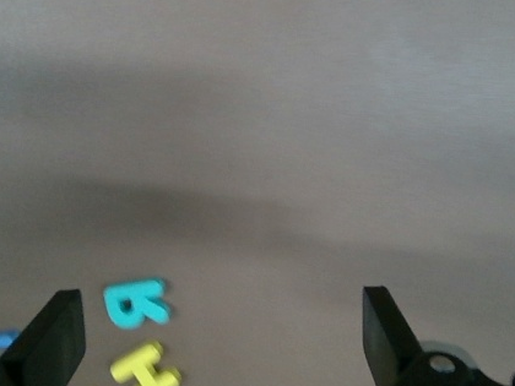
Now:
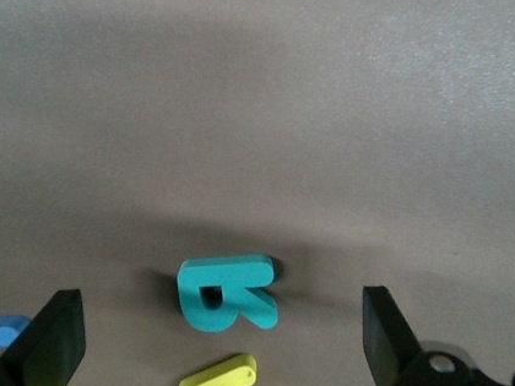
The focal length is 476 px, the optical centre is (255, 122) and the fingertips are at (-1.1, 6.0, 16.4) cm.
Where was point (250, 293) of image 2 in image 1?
[150, 302]
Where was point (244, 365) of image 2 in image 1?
[152, 347]
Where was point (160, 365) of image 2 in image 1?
[100, 352]
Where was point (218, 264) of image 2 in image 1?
[128, 285]
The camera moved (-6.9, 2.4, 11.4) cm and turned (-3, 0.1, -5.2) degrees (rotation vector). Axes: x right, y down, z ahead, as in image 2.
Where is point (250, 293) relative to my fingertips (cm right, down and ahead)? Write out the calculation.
Same point in image 1: (150, 302)
Lens distortion: small
Corrected for the turn = (150, 302) rotated by (3, -0.1, 5.2) degrees = (136, 264)
Disparity in x = 136 - 250 = -114 px
Pixels from centre = 136 - 255 = -119 px
Depth = (focal length * move right - pixels from centre * move ahead) / disparity = (476 * (-6.9) - (-119) * 11.4) / (-114) = (-3284.4 - (-1356.6)) / (-114) = -1927.8 / (-114) = 16.9 cm
Right of the camera = (x - centre x) * depth / focal length = (250 - 255) * 16.9 / 476 = -0.2 cm
Down from the camera = (y - centre y) * depth / focal length = (293 - 122) * 16.9 / 476 = 6.1 cm
From the fingertips = (right, down, depth) - fingertips = (-0.2, 6.1, 16.9) - (-1.1, 6.0, 16.4) = (0.9, 0.1, 0.5) cm
If I closed now, would that point be between the fingertips? yes
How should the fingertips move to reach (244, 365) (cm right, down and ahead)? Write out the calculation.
Same point in image 1: (152, 347)
Lens distortion: small
Corrected for the turn = (152, 347) rotated by (3, -0.1, 5.2) degrees = (135, 307)
Disparity in x = 135 - 244 = -109 px
Pixels from centre = 135 - 255 = -120 px
Depth = (focal length * move right - pixels from centre * move ahead) / disparity = (476 * (-6.9) - (-120) * 11.4) / (-109) = (-3284.4 - (-1368)) / (-109) = -1916.4 / (-109) = 17.6 cm
Right of the camera = (x - centre x) * depth / focal length = (244 - 255) * 17.6 / 476 = -0.4 cm
Down from the camera = (y - centre y) * depth / focal length = (365 - 122) * 17.6 / 476 = 9.0 cm
From the fingertips = (right, down, depth) - fingertips = (-0.4, 9.0, 17.6) - (-1.1, 6.0, 16.4) = (0.7, 3.0, 1.2) cm
If I closed now, would that point be between the fingertips? no
